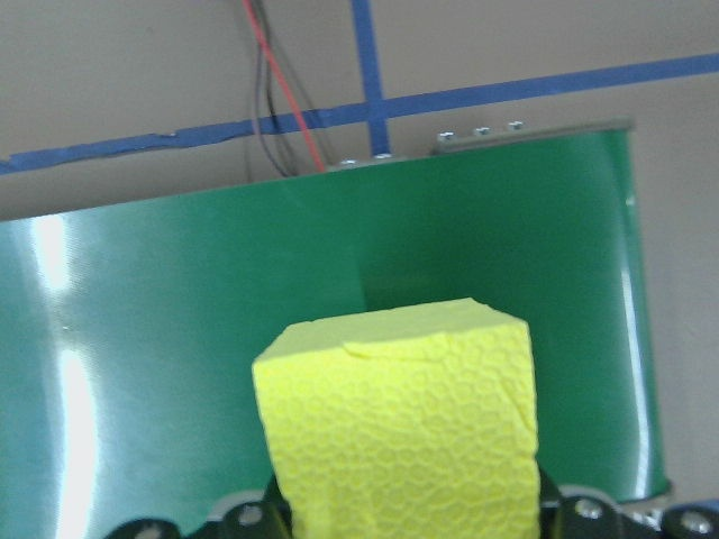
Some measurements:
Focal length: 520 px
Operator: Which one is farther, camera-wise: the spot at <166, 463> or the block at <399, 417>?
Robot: The spot at <166, 463>.
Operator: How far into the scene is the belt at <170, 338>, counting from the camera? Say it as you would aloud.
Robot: Eight inches.
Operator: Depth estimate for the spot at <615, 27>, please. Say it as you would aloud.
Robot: Eleven inches.
